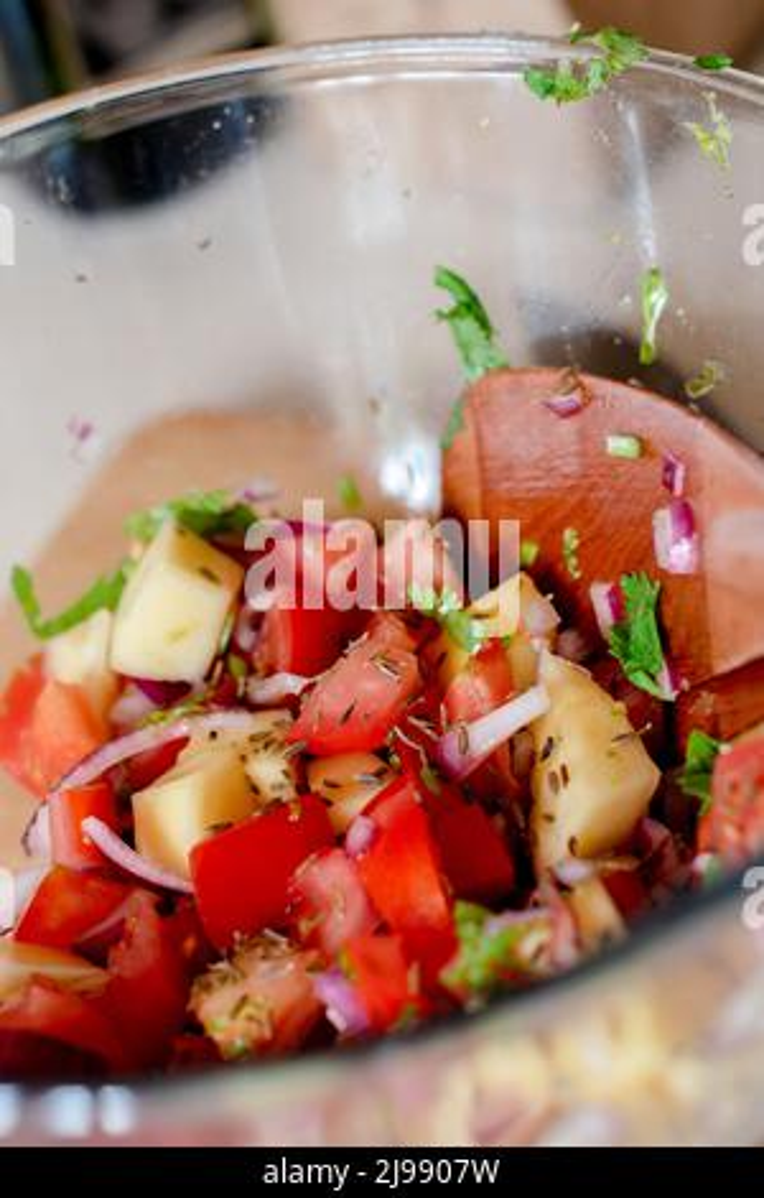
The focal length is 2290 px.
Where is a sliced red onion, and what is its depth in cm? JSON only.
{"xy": [154, 743], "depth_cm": 32.1}
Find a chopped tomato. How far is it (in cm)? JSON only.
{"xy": [408, 875], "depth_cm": 27.4}
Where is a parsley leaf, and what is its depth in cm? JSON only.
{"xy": [194, 516], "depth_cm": 35.8}
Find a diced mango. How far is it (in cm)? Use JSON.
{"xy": [584, 768], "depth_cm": 29.0}
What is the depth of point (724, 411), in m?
0.311
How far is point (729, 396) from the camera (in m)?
0.312
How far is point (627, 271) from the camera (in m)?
0.327
